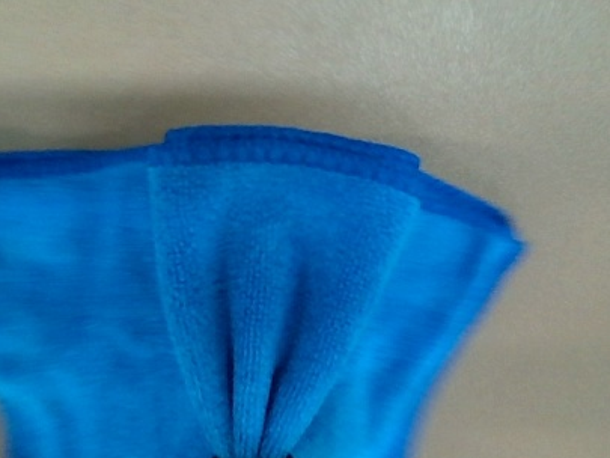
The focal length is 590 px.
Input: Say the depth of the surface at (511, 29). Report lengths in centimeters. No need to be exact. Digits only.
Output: 18
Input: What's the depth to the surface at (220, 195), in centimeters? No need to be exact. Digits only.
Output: 15
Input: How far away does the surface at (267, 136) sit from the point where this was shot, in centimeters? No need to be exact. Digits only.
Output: 15
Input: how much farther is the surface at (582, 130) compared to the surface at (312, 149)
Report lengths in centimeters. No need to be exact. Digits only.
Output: 4
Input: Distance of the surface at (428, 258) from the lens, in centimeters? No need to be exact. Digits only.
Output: 17
